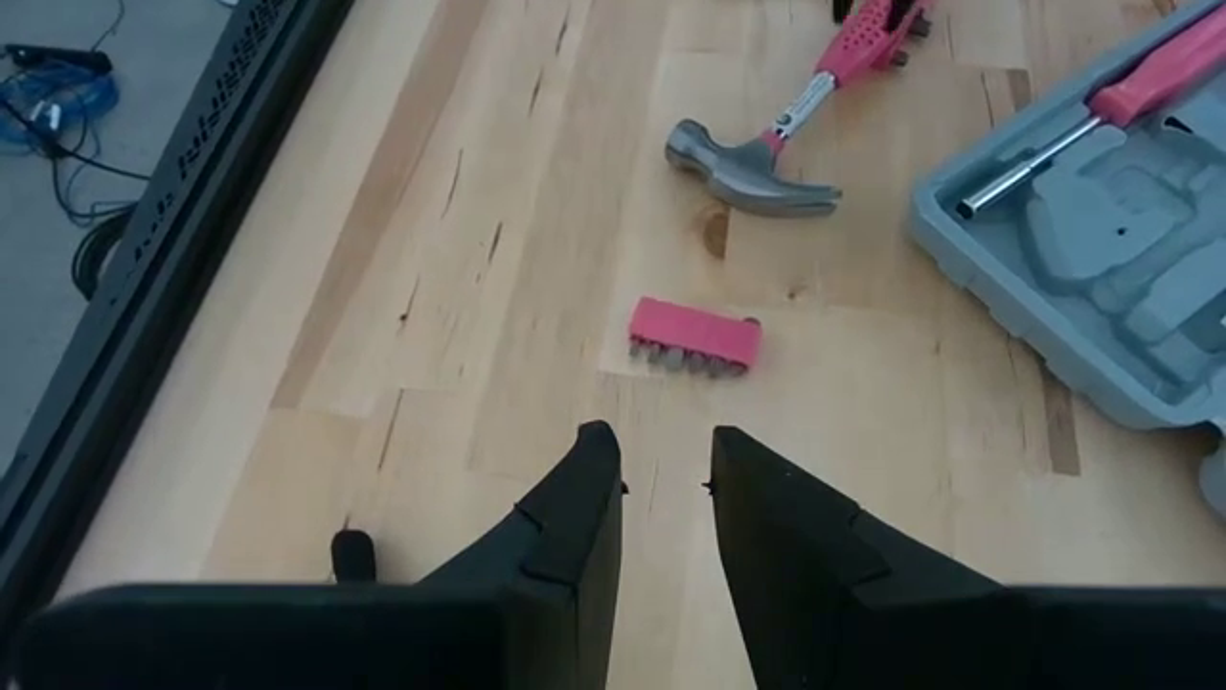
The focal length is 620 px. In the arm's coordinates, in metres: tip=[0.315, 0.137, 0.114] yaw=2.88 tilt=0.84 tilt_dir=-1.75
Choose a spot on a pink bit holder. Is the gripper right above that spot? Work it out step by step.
Pink bit holder: at (694, 340)
Where the gripper would land: (677, 568)
Offset right in the picture ≈ 0.010 m
Offset up in the picture ≈ 0.082 m
Picture right, in the arm's axes = (cos(yaw), sin(yaw)) = (cos(2.88), sin(2.88)) = (-0.966, 0.259)
Picture up, in the arm's axes = (-sin(yaw), cos(yaw)) = (-0.259, -0.966)
Move = offset right · picture right + offset up · picture up = 0.010 · (-0.966, 0.259) + 0.082 · (-0.259, -0.966) = (-0.031, -0.077) m
Target = tip + move = (0.315, 0.137) + (-0.031, -0.077) = (0.284, 0.060) m
Length of the move = √((-0.031)² + (-0.077)²) = 0.083 m
Lined up (within 0.02 m)? 0.083 ≥ 0.02, so no
